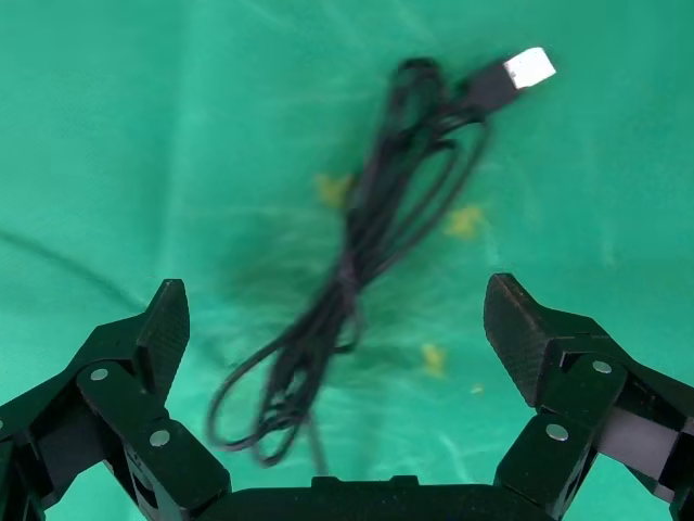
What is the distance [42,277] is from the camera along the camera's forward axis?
154 mm

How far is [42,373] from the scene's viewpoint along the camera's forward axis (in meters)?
0.161

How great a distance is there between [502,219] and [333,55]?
94 mm

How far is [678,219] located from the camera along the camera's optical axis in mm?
227

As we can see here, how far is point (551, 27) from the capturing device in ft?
0.615

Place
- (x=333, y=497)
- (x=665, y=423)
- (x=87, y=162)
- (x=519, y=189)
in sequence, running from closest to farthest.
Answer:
(x=333, y=497) < (x=665, y=423) < (x=87, y=162) < (x=519, y=189)

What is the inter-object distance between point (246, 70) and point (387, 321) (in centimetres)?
10.9

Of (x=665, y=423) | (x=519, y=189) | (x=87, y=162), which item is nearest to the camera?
(x=665, y=423)

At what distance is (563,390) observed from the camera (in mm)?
95

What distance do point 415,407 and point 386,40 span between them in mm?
149

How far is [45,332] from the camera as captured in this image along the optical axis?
0.158m

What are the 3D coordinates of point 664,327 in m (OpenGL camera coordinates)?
(0.152, -0.032, -0.241)

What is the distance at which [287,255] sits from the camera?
0.177 metres

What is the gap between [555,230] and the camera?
0.686 ft

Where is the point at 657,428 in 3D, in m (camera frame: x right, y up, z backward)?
(0.061, -0.033, -0.098)

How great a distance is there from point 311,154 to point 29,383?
132mm

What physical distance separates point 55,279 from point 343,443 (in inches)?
5.17

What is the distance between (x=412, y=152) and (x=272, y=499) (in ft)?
0.459

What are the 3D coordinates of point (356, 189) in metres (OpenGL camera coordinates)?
(0.003, 0.027, -0.179)

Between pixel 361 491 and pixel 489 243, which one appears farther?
pixel 489 243

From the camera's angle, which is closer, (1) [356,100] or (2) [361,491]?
(2) [361,491]

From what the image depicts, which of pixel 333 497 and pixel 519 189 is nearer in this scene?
pixel 333 497

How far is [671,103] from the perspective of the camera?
0.694 ft
